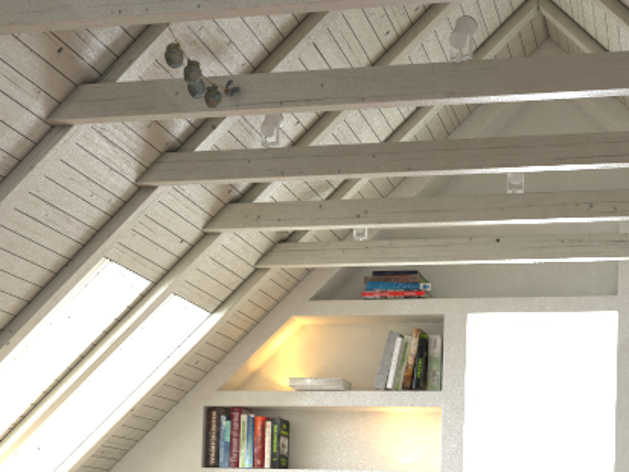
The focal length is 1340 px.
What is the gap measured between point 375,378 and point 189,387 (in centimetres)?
80

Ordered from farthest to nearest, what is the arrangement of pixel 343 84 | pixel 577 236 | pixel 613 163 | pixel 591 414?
pixel 591 414
pixel 577 236
pixel 613 163
pixel 343 84

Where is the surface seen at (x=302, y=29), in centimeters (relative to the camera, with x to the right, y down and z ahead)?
(-4, -59, 415)

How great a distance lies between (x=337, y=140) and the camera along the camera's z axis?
496 cm

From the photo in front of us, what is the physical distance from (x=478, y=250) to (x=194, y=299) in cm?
107

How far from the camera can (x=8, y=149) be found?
11.6 ft

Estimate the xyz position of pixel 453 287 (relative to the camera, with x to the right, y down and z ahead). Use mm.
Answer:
(591, 219, 5790)

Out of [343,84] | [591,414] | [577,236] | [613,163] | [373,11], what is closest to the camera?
[343,84]

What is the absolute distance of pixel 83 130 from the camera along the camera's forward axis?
363cm

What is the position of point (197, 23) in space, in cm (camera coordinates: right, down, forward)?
(-31, -55, 375)

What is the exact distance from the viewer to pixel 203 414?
5.73 meters

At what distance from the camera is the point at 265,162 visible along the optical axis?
403cm

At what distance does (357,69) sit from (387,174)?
2.06 ft

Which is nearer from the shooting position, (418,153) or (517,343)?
(418,153)

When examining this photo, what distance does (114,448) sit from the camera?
563 cm

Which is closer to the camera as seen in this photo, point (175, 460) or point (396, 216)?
point (396, 216)

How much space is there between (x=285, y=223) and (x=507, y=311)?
1.30 m

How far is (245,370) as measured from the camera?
5827 millimetres

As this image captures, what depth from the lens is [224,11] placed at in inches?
111

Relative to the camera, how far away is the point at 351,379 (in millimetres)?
5809

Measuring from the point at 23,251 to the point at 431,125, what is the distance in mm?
2092

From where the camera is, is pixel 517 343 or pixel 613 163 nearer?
pixel 613 163

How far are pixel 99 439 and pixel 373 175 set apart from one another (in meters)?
1.95
